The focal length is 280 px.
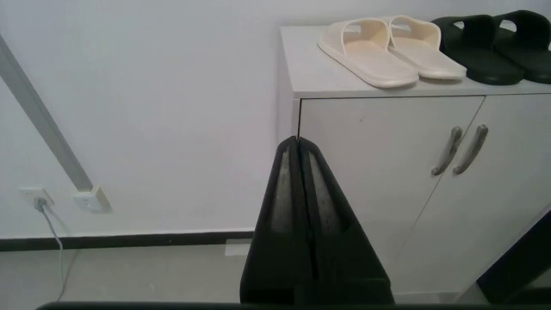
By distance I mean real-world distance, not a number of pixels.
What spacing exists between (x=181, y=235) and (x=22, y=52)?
0.72 m

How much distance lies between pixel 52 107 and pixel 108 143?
15.3 centimetres

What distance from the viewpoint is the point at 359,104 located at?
398mm

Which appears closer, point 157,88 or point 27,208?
point 157,88

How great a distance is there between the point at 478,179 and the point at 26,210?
1.31m

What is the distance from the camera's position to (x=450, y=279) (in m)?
0.82

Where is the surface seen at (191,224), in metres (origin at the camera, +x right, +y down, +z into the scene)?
(-0.302, 0.243, 1.039)

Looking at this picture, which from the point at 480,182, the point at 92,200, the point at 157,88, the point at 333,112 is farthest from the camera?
the point at 92,200

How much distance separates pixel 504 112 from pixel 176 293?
1057mm

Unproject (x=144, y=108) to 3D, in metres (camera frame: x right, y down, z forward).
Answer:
(-0.334, -0.134, 0.724)

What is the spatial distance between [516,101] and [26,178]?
4.005ft

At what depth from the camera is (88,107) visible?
71.2cm

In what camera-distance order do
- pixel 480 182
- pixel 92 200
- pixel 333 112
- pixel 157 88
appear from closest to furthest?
pixel 333 112 < pixel 480 182 < pixel 157 88 < pixel 92 200

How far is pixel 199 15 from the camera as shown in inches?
23.70

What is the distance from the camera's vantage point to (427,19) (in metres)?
0.64

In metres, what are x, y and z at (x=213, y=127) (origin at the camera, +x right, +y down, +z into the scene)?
(-0.165, -0.087, 0.773)

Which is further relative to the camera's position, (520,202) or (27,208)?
(27,208)

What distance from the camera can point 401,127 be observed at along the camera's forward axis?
0.43 m

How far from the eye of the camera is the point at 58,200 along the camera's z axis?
91.6cm

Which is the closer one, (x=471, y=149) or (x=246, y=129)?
(x=471, y=149)

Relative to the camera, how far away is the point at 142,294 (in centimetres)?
97.9

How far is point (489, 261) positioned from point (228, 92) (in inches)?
32.90

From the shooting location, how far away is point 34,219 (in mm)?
971
